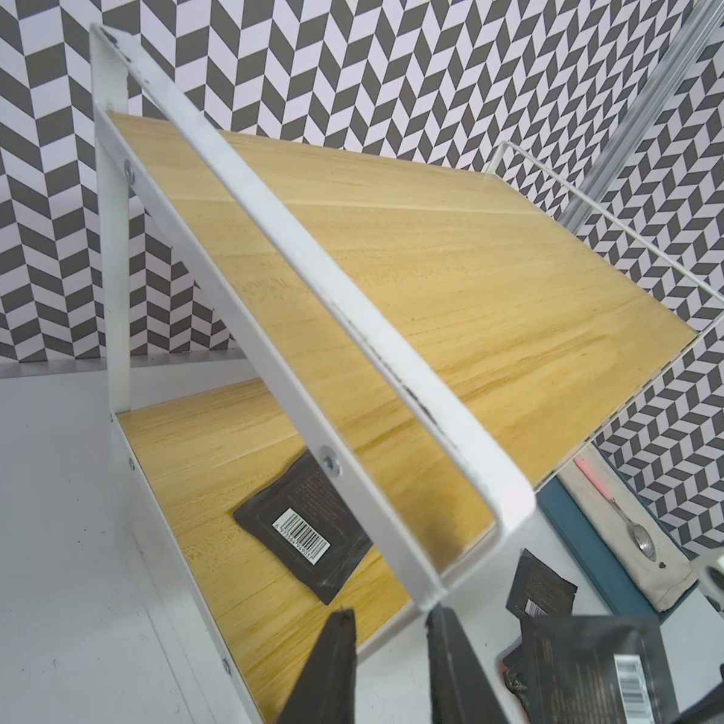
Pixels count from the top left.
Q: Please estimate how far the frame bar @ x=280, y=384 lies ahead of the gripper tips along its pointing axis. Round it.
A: 4 cm forward.
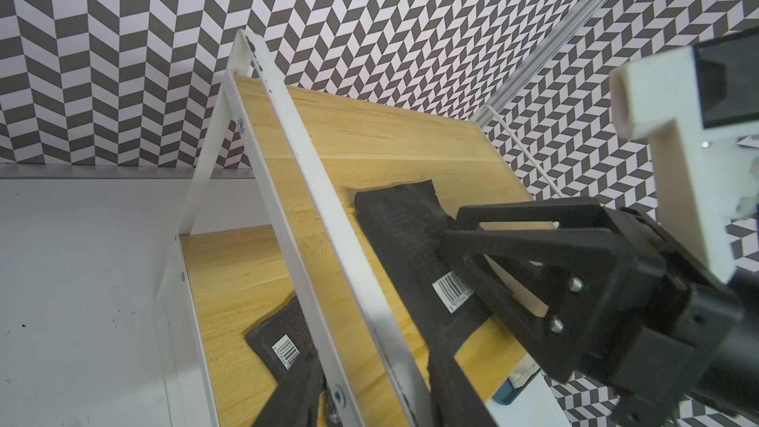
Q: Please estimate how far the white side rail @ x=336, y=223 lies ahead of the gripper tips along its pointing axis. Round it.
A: 4 cm forward.
